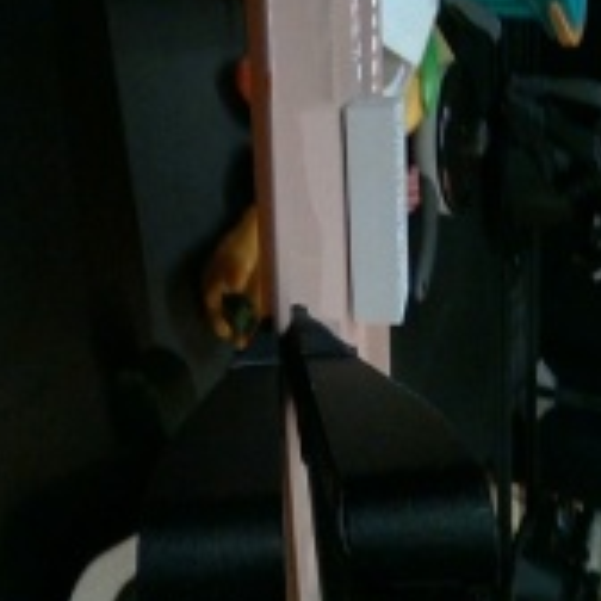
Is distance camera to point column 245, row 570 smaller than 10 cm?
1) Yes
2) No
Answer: 1
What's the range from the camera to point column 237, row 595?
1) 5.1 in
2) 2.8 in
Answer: 2
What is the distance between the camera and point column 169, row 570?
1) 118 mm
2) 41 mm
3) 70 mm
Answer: 3
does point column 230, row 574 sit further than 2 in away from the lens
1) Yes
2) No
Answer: 1
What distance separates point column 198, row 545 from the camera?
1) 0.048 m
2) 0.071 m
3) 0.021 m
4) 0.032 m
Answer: 2
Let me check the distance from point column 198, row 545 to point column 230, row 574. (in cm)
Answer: 0.5 cm
